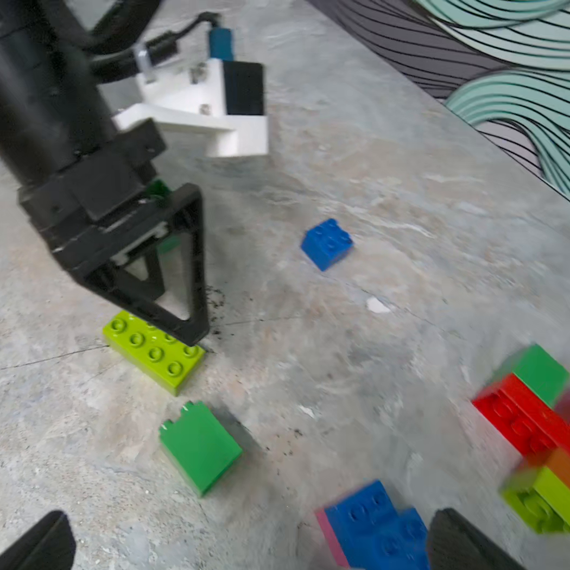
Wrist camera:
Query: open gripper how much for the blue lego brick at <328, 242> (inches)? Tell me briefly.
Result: Best guess: 1.4in.
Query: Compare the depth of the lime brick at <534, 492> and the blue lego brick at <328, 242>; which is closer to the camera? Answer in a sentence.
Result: The closer one is the lime brick.
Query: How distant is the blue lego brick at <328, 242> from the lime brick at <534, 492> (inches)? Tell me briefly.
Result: approx 8.6in
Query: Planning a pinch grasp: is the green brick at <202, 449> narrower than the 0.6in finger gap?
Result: No.
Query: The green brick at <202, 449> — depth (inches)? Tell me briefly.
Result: 8.4in or so.
